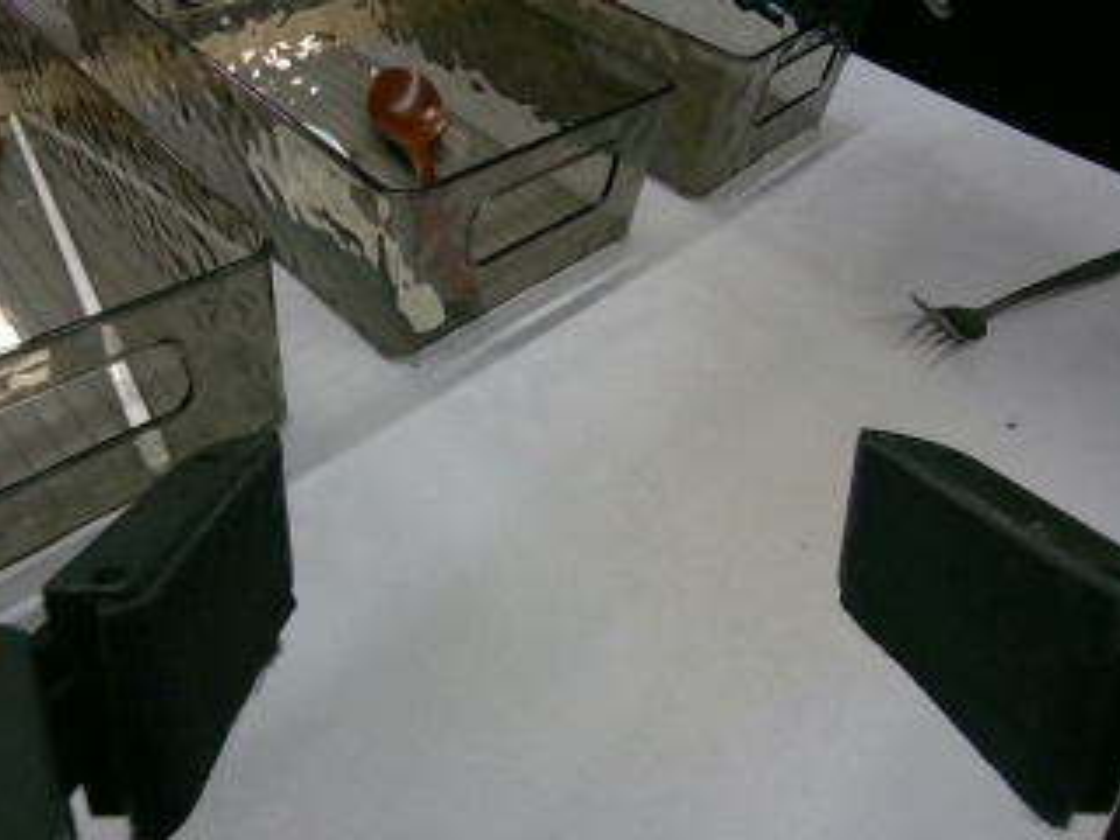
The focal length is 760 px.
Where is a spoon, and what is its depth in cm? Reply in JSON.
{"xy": [407, 110], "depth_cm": 38.2}
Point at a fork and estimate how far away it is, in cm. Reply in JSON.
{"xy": [957, 320], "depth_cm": 35.7}
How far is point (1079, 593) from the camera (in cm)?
6.6
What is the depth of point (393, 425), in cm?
27.9
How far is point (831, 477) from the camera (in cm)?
28.8
